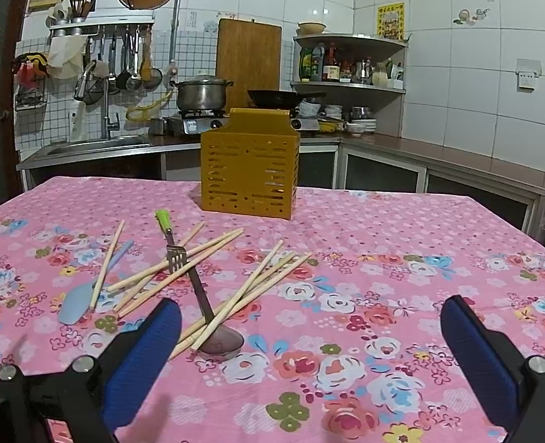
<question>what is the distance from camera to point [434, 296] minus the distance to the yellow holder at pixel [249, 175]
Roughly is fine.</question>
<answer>about -20 cm</answer>
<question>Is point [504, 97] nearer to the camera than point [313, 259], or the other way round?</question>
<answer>point [313, 259]</answer>
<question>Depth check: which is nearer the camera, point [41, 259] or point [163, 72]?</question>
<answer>point [41, 259]</answer>
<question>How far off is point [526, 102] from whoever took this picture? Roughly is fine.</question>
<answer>about 111 cm</answer>
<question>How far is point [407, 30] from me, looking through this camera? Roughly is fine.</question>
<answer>about 164 cm</answer>
